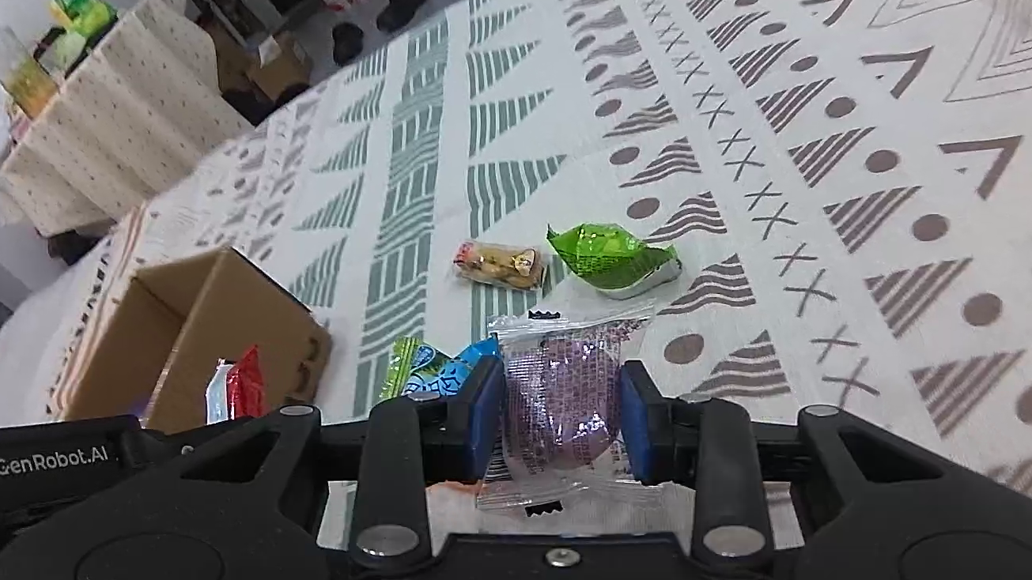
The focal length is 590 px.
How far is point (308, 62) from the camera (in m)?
2.134
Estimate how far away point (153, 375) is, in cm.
35.1
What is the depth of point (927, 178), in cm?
23.3
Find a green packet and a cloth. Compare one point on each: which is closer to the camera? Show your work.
Green packet: at (622, 266), depth ≈ 25.9 cm
Cloth: at (139, 113), depth ≈ 82.2 cm
Depths: 25.9 < 82.2
Closer: green packet
